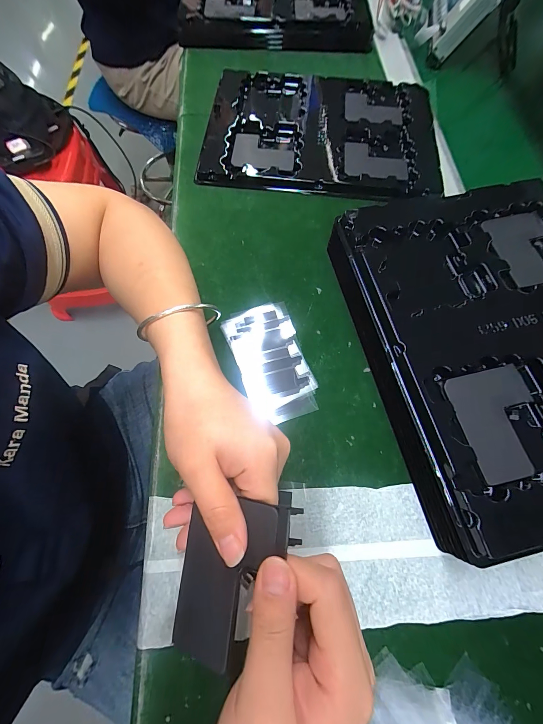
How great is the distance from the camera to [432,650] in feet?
0.66

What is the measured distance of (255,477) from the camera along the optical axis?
0.15 meters

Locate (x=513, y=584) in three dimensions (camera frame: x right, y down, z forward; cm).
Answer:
(17.7, 16.3, 21.6)

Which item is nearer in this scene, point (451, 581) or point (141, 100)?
point (451, 581)

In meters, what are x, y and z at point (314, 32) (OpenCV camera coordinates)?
(0.066, -0.514, 0.461)

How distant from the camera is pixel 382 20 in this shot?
1.570 feet

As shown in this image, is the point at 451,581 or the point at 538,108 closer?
the point at 451,581

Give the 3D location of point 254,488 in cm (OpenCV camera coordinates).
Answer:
(-0.9, 6.6, 15.5)

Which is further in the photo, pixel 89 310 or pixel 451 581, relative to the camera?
pixel 89 310

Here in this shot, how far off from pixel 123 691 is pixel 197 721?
0.27 m

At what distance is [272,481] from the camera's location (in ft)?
0.52

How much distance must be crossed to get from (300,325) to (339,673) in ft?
0.77

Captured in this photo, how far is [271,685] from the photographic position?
115mm

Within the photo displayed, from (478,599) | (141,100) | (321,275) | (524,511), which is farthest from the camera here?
(141,100)

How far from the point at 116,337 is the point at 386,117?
108.6 cm

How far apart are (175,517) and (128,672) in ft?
1.16

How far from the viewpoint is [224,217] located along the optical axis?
33.6 cm

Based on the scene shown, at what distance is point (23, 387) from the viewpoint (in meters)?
0.21

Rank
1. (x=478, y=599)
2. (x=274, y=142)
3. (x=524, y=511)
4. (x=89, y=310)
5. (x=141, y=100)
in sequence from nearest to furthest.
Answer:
(x=524, y=511) → (x=478, y=599) → (x=274, y=142) → (x=141, y=100) → (x=89, y=310)

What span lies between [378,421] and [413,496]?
63 millimetres

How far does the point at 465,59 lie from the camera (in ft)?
1.66

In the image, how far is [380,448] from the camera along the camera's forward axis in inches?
9.81

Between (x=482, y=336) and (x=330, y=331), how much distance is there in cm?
12.2
